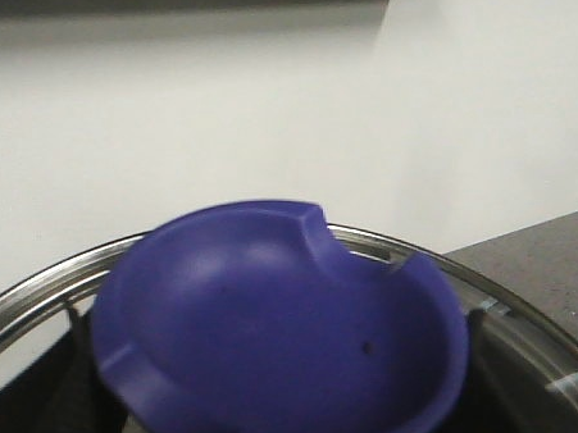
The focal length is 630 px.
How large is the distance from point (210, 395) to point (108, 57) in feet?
1.26

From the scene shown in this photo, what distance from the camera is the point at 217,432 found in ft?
0.30

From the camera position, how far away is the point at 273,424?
101 mm

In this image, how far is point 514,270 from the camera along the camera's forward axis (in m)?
0.66

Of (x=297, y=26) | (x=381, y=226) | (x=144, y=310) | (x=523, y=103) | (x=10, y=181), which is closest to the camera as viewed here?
(x=144, y=310)

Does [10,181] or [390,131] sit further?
[390,131]

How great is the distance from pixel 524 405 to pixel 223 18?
1.423 ft

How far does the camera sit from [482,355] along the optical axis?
10.3 centimetres

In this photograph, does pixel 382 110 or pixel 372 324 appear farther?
pixel 382 110

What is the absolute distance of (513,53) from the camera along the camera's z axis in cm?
64.9

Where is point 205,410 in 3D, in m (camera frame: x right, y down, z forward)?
(-0.012, 0.028, 0.095)

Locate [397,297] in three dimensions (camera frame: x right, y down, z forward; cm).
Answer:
(2.0, 1.5, 11.6)

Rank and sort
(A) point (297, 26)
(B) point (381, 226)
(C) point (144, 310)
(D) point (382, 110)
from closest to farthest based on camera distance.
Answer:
(C) point (144, 310), (A) point (297, 26), (D) point (382, 110), (B) point (381, 226)

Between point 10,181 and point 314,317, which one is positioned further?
point 10,181

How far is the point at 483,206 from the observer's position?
70.7 cm

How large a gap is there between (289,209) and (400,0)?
477 mm

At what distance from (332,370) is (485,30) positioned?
582 mm

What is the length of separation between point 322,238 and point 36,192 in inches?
14.57

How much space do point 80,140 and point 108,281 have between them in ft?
1.20

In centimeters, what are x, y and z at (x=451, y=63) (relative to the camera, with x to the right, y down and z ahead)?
(15.9, -14.9, 61.0)

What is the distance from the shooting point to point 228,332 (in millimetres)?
115

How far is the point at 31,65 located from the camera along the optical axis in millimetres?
419

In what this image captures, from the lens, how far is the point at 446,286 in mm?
115
